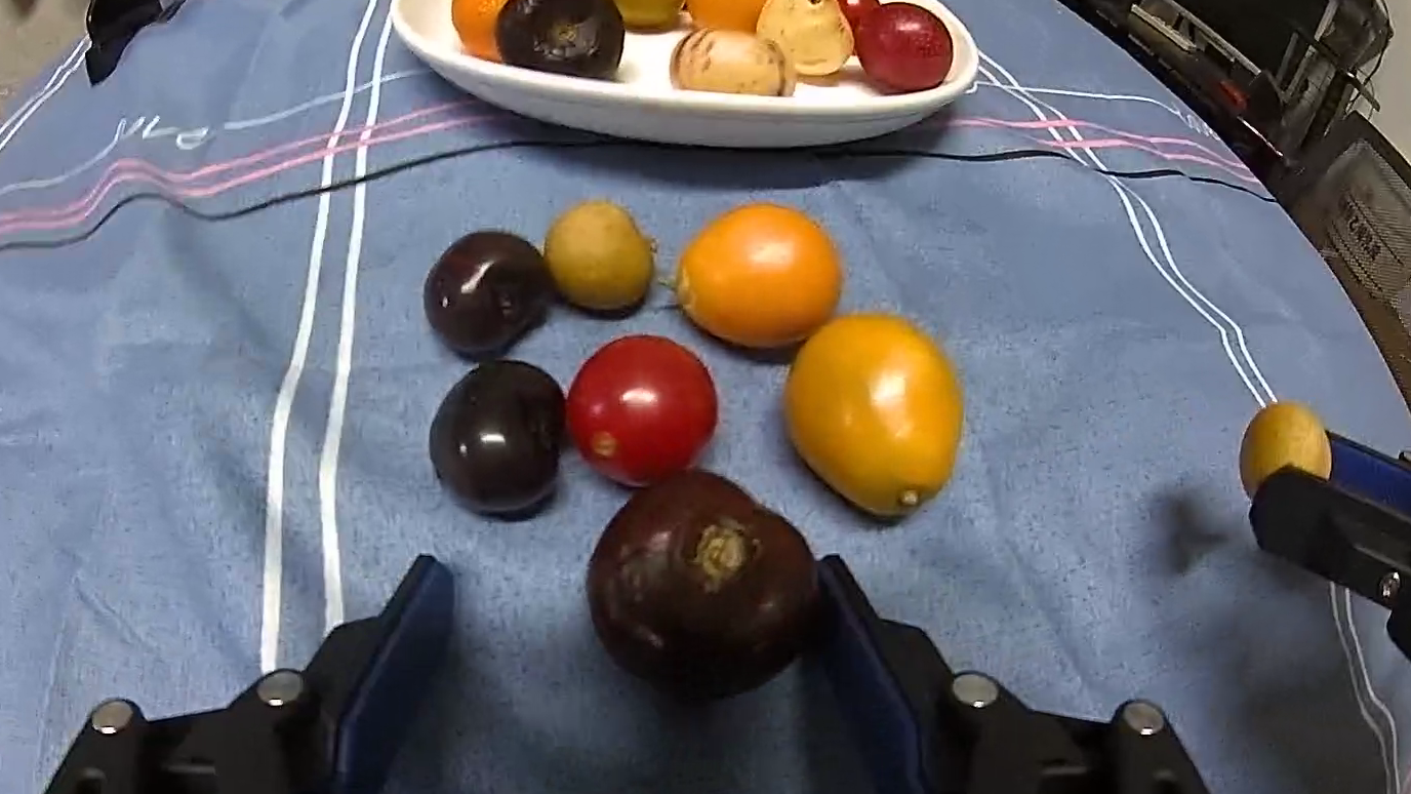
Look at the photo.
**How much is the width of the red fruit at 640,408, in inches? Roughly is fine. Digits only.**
1

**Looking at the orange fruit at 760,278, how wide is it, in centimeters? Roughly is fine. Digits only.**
4

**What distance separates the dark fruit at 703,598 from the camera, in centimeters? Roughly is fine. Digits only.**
10

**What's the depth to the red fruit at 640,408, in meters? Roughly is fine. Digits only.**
0.12

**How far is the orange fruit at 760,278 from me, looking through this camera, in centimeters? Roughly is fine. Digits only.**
13

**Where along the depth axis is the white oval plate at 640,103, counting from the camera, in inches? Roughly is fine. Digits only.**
6

